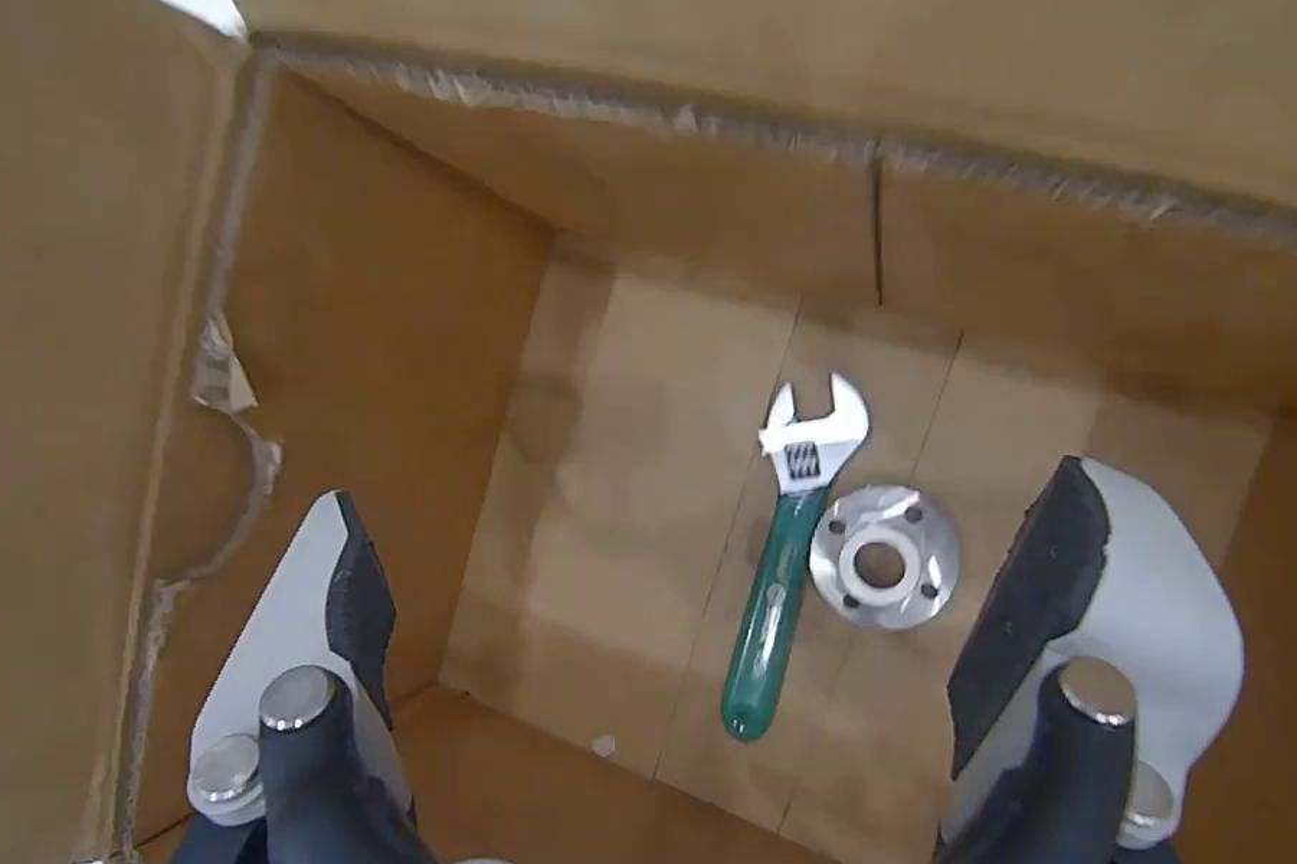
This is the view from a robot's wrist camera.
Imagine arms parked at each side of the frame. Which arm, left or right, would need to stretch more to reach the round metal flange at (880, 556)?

left

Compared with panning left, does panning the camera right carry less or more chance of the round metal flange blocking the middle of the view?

more

